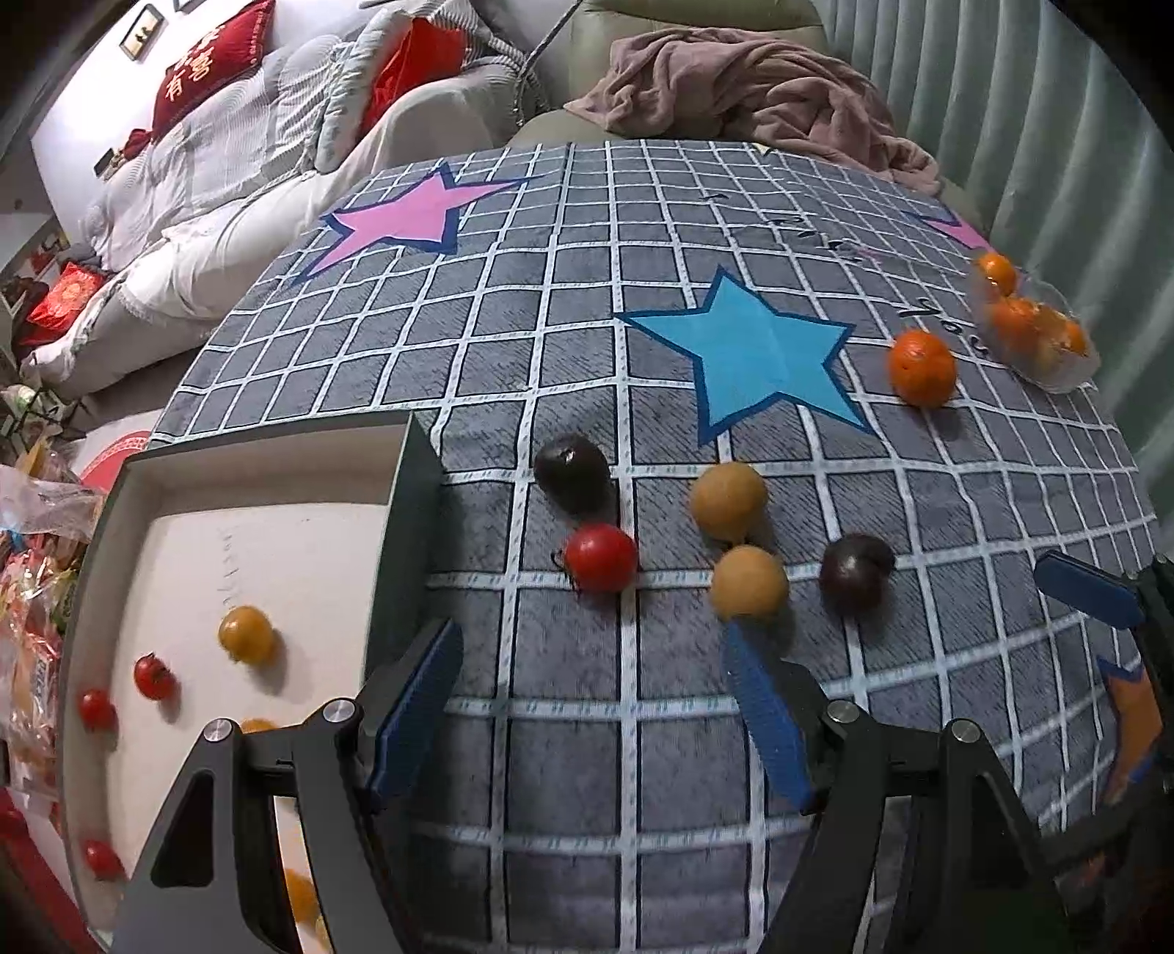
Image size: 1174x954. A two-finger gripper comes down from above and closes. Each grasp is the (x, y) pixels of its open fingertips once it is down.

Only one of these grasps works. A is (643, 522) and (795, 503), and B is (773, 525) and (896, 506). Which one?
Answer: A

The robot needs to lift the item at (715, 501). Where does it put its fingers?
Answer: [[662, 487], [784, 541]]

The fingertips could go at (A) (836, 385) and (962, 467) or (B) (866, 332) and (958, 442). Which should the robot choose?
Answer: B

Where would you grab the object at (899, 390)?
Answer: [[869, 347], [961, 420]]

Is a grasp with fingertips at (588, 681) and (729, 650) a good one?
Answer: No

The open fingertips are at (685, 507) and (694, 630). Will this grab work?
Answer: No

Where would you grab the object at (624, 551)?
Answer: [[535, 569], [669, 559]]

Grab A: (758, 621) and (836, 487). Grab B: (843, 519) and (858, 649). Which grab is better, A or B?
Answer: B

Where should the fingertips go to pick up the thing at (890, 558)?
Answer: [[805, 527], [885, 638]]

